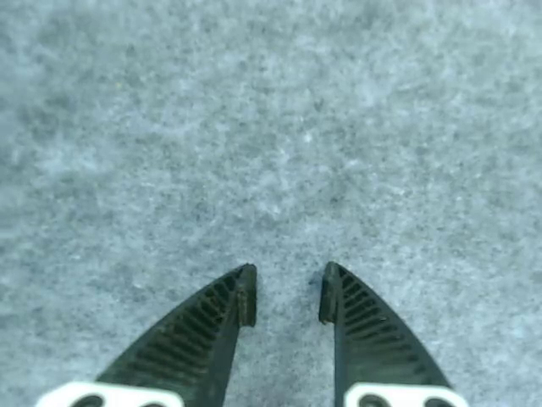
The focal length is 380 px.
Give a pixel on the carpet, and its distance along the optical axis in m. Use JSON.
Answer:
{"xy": [271, 127], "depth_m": 0.116}

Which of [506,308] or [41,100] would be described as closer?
[41,100]

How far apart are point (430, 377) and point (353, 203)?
5.5cm

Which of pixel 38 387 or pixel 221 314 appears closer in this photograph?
pixel 221 314

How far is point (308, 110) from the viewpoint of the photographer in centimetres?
11.7

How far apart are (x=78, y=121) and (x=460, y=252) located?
4.97 inches

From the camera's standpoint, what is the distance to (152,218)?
116 millimetres

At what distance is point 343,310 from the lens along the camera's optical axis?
0.328 feet

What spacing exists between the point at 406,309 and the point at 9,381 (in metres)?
0.128

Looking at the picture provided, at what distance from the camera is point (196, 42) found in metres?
0.112

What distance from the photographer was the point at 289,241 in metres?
0.121

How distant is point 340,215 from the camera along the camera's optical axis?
0.398ft

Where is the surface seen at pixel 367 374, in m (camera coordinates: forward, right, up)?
(0.081, 0.018, -0.036)

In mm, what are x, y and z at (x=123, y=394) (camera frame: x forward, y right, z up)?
(70, -29, -35)

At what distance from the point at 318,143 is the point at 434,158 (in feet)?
0.122

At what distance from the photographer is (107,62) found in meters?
0.111

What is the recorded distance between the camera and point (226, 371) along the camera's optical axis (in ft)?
0.294

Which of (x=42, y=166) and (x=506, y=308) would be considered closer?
(x=42, y=166)
